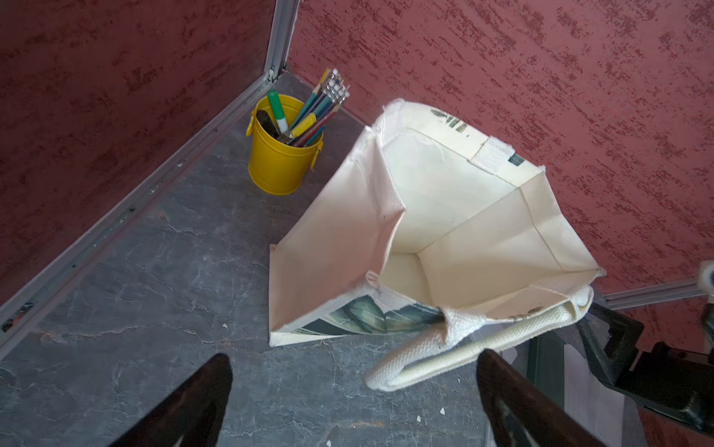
the yellow pen bucket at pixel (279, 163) side-to-side offset from the gripper axis	Left: 10.9 cm.
required lateral move for the canvas bag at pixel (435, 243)	Right.
depth to the canvas bag	43.0 cm.
the yellow pen bucket distance along gripper axis	29.8 cm.
